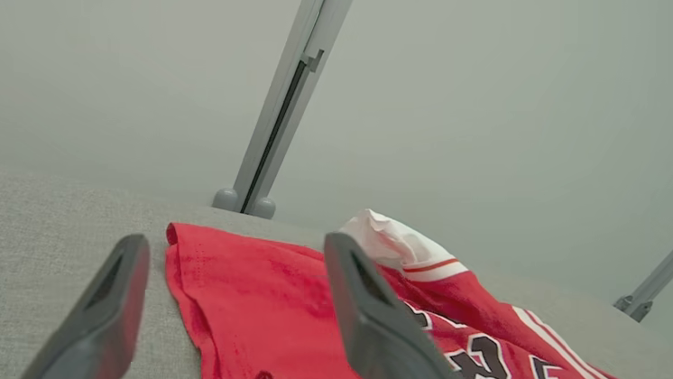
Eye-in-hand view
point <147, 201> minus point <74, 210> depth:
0.068 meters
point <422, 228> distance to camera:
0.921 meters
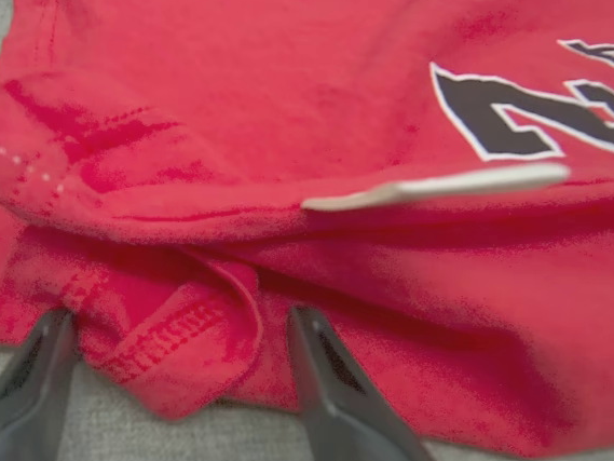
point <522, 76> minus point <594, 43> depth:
-0.036 meters
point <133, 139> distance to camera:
0.113 meters
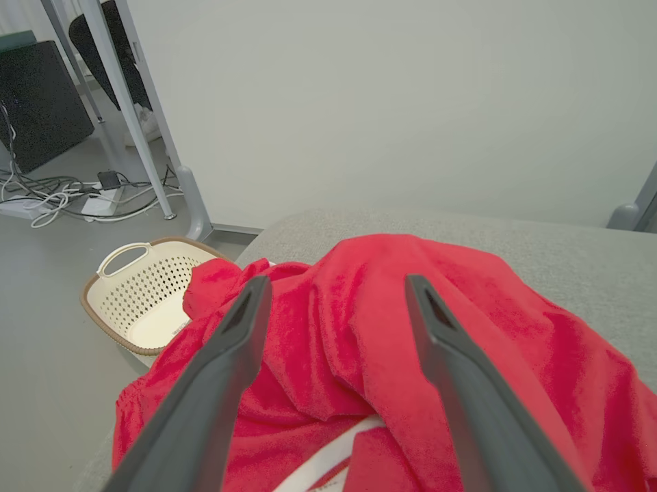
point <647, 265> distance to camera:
0.278 meters
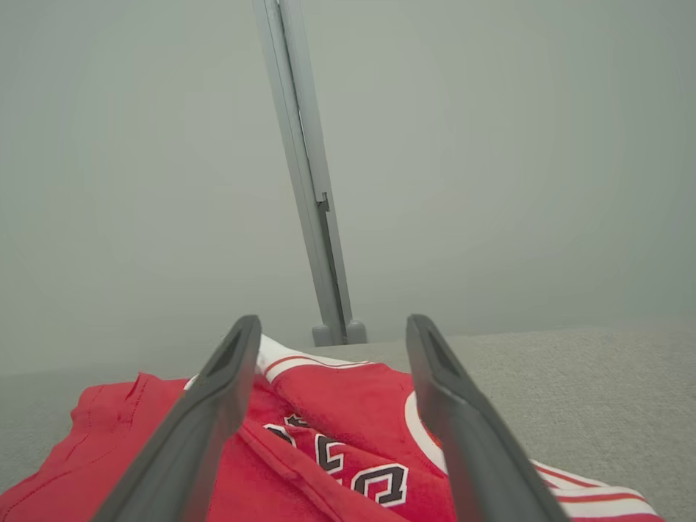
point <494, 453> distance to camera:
0.064 meters
